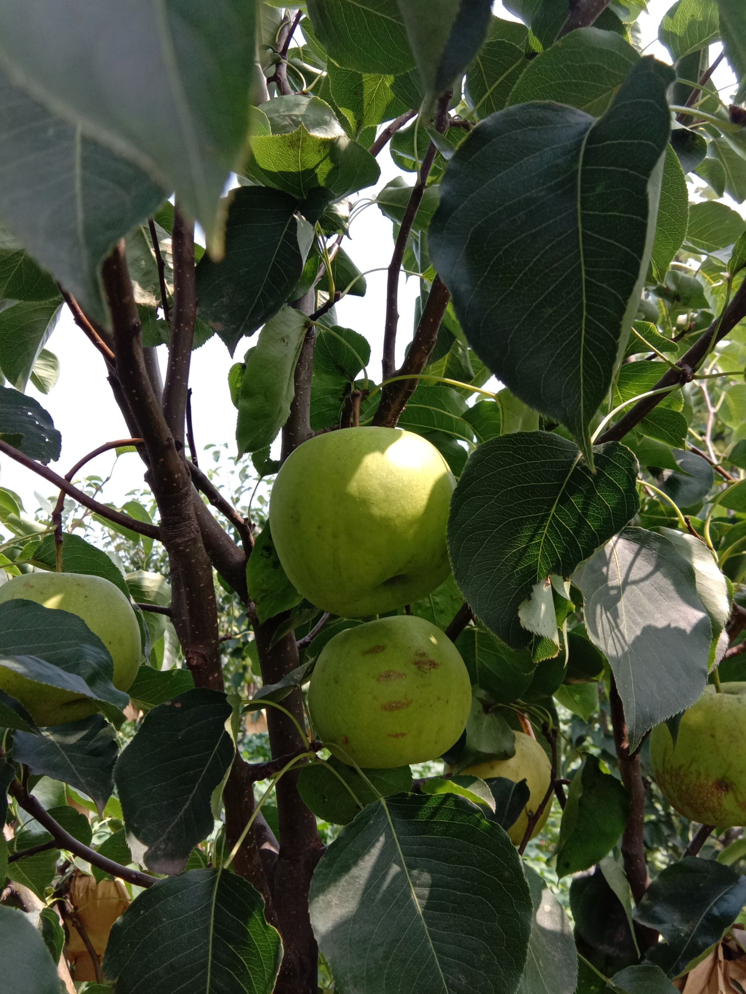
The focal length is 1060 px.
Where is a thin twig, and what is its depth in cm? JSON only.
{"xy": [160, 270], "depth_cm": 52.8}
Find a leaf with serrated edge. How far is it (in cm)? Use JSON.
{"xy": [564, 243], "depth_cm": 32.3}
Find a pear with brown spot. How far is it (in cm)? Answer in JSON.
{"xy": [390, 694], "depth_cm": 47.2}
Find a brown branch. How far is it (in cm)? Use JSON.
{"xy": [165, 479], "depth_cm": 43.6}
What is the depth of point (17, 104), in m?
0.230
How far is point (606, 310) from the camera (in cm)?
31.1
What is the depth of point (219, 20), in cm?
21.3
